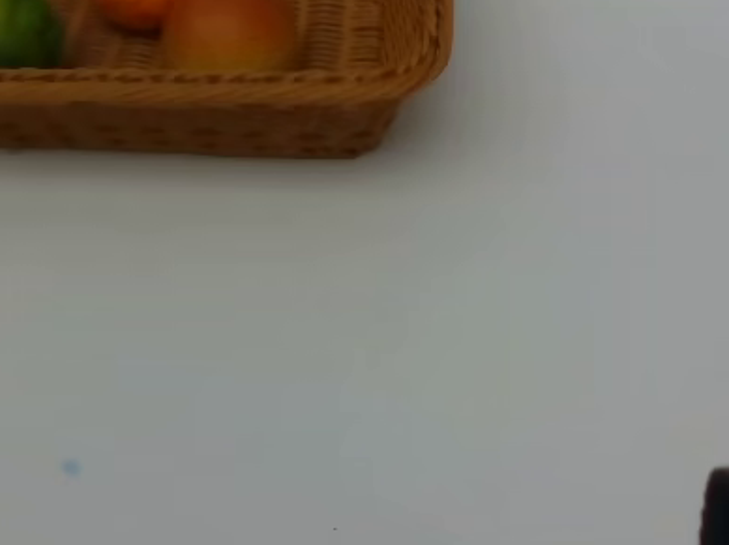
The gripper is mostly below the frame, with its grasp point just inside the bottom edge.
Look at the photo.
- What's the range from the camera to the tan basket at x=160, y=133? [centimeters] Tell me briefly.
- About 55.2 centimeters.
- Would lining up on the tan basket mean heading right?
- No
